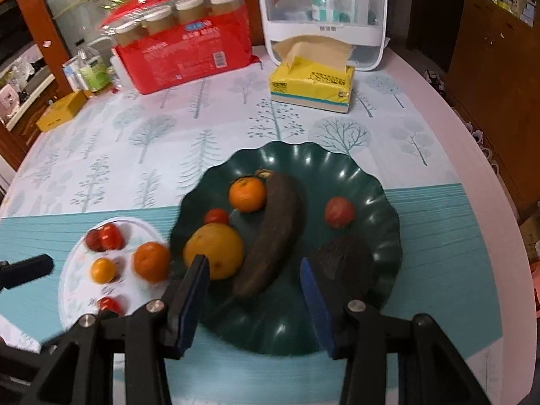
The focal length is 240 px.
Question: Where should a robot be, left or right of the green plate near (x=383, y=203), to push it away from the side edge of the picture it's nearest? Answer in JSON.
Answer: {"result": "right"}

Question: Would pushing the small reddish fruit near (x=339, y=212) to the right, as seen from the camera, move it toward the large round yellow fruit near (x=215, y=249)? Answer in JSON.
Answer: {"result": "no"}

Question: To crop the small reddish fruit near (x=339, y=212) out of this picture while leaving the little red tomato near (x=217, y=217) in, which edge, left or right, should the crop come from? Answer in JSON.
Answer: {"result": "right"}

